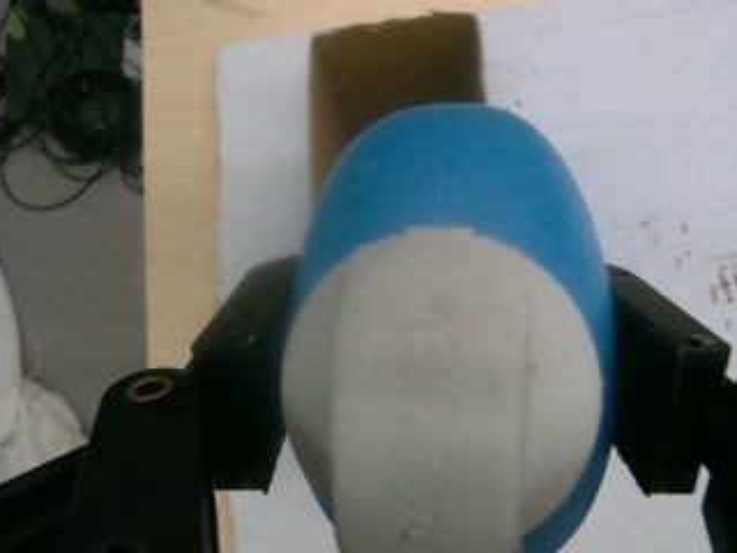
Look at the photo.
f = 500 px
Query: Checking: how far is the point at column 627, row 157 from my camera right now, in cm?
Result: Looks like 41 centimeters.
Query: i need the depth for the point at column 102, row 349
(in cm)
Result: The camera is 125 centimeters from the point at column 102, row 349.
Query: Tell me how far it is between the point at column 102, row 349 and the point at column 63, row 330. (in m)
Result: 0.12 meters or so.
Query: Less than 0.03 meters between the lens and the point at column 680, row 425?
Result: No
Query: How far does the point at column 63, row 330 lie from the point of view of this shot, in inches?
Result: Depth: 50 inches.
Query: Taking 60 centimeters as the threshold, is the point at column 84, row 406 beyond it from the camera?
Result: Yes
